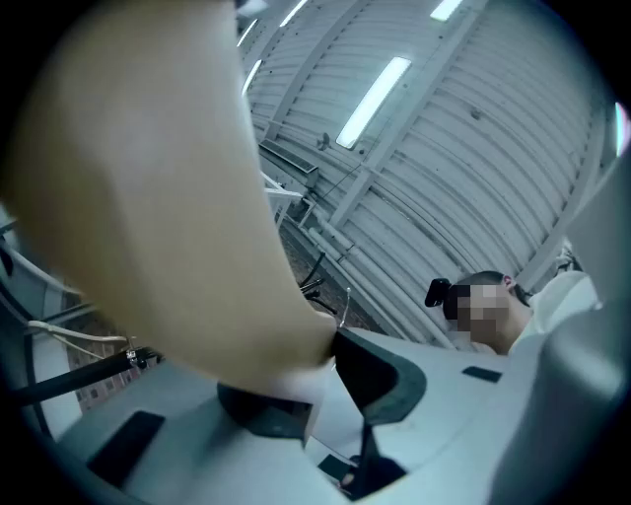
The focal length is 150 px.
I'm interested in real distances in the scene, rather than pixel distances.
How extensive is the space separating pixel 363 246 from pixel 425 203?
82.8 centimetres

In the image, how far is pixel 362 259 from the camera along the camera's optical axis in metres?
1.400

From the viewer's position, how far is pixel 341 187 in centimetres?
176.1

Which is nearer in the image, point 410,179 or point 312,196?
point 410,179

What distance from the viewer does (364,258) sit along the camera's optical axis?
4.563 feet

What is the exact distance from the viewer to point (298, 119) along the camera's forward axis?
1.875 metres

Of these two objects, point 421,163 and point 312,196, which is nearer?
point 421,163

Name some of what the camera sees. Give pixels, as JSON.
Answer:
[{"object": "hanger", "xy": [148, 177]}]

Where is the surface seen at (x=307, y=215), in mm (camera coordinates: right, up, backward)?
(-120, 454, -1703)

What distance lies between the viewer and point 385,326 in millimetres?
1387

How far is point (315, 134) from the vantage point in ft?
5.826

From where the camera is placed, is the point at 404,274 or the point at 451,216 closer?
the point at 451,216

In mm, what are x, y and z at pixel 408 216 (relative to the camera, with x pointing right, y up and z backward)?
(957, 398, -1398)

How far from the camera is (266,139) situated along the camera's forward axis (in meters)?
2.020

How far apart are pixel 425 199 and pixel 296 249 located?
148.7cm

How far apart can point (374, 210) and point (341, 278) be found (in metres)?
0.854

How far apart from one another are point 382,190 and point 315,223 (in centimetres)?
85.9

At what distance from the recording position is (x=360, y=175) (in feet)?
4.616
